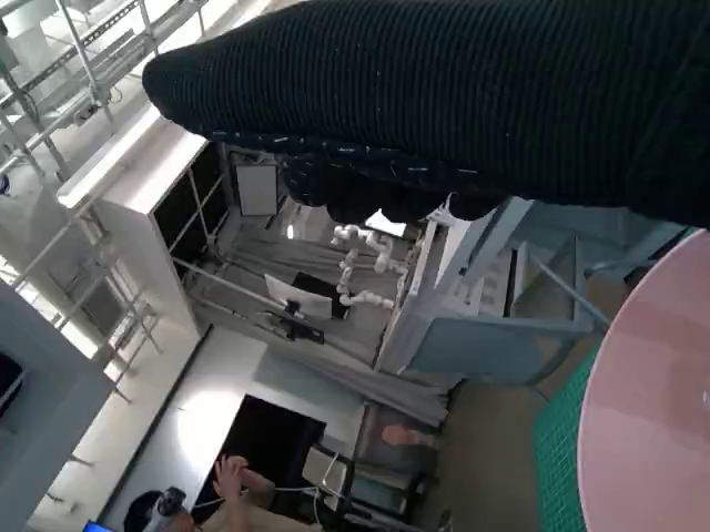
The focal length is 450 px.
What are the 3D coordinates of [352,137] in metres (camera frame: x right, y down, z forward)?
(0.000, -0.021, 0.075)

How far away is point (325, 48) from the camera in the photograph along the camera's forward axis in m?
0.072

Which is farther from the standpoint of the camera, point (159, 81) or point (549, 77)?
point (159, 81)

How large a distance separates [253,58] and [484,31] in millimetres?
38

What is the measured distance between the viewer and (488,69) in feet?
0.212

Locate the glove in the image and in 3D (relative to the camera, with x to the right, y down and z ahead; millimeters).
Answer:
[444,100], at (14, -25, 68)

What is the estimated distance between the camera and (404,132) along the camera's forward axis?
72mm

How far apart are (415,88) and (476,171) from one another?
1.6 centimetres

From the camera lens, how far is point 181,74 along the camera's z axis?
82 millimetres

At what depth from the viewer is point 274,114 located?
3.07 inches

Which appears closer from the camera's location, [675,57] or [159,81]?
[675,57]

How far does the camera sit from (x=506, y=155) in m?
0.068

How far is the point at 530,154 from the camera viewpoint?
66 millimetres

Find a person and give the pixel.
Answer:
(227, 488)

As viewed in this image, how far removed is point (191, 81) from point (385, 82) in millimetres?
37

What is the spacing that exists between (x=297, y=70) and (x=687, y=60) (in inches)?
2.11

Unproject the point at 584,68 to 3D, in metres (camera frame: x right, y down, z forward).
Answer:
(0.031, -0.026, 0.059)

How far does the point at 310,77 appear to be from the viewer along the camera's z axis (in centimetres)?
7.3
